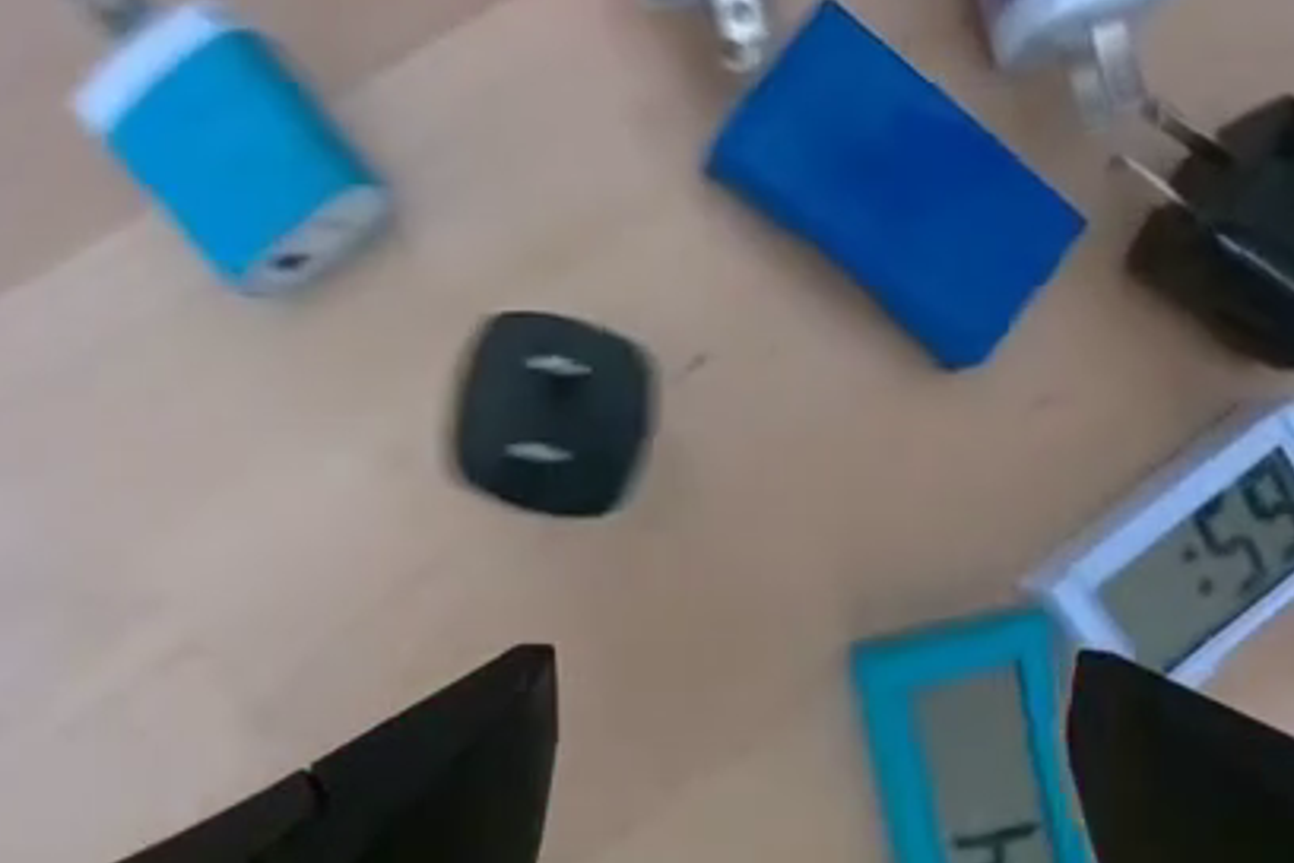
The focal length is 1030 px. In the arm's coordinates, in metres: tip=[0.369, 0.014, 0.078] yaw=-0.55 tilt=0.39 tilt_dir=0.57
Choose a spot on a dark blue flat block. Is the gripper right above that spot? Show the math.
Dark blue flat block: pixel (892, 138)
Where the gripper would land: (689, 613)
Offset right in the image ≈ 0.033 m
Offset up in the image ≈ 0.085 m
Image right, in the arm's axes = (cos(yaw), sin(yaw)) = (cos(-0.55), sin(-0.55)) = (0.853, -0.523)
Image up, in the arm's axes = (-sin(yaw), cos(yaw)) = (0.523, 0.853)
Move = offset right × image right + offset up × image up = 0.033 × (0.853, -0.523) + 0.085 × (0.523, 0.853) = (0.073, 0.055) m
Target = tip + move = (0.369, 0.014) + (0.073, 0.055) = (0.442, 0.069) m
Distance to move = √(0.073² + 0.055²) = 0.091 m
Lined up (within 0.02 m)? 0.091 ≥ 0.02, so no
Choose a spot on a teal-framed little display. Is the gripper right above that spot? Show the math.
Teal-framed little display: pixel (975, 794)
Where the gripper would land: (689, 613)
Offset right in the image ≈ 0.053 m
Offset up in the image ≈ -0.034 m
Image right, in the arm's axes = (cos(yaw), sin(yaw)) = (cos(-0.55), sin(-0.55)) = (0.853, -0.523)
Image up, in the arm's axes = (-sin(yaw), cos(yaw)) = (0.523, 0.853)
Move = offset right × image right + offset up × image up = 0.053 × (0.853, -0.523) + (-0.034) × (0.523, 0.853) = (0.027, -0.057) m
Target = tip + move = (0.369, 0.014) + (0.027, -0.057) = (0.396, -0.043) m
Distance to move = √(0.027² + (-0.057)²) = 0.063 m
Lined up (within 0.02 m)? 0.063 ≥ 0.02, so no
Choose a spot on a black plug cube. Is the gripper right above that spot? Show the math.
Black plug cube: pixel (1289, 233)
Where the gripper would land: (689, 613)
Offset right in the image ≈ 0.102 m
Offset up in the image ≈ 0.067 m
Image right, in the arm's axes = (cos(yaw), sin(yaw)) = (cos(-0.55), sin(-0.55)) = (0.853, -0.523)
Image up, in the arm's axes = (-sin(yaw), cos(yaw)) = (0.523, 0.853)
Move = offset right × image right + offset up × image up = 0.102 × (0.853, -0.523) + 0.067 × (0.523, 0.853) = (0.122, 0.004) m
Target = tip + move = (0.369, 0.014) + (0.122, 0.004) = (0.491, 0.018) m
Distance to move = √(0.122² + 0.004²) = 0.122 m
Lined up (within 0.02 m)? 0.122 ≥ 0.02, so no
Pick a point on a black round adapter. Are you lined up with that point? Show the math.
Black round adapter: pixel (547, 417)
Where the gripper would land: (689, 613)
Offset right in the image ≈ -0.027 m
Offset up in the image ≈ 0.033 m
Image right, in the arm's axes = (cos(yaw), sin(yaw)) = (cos(-0.55), sin(-0.55)) = (0.853, -0.523)
Image up, in the arm's axes = (-sin(yaw), cos(yaw)) = (0.523, 0.853)
Move = offset right × image right + offset up × image up = -0.027 × (0.853, -0.523) + 0.033 × (0.523, 0.853) = (-0.006, 0.042) m
Target = tip + move = (0.369, 0.014) + (-0.006, 0.042) = (0.363, 0.056) m
Distance to move = √((-0.006)² + 0.042²) = 0.042 m
Lined up (within 0.02 m)? 0.042 ≥ 0.02, so no
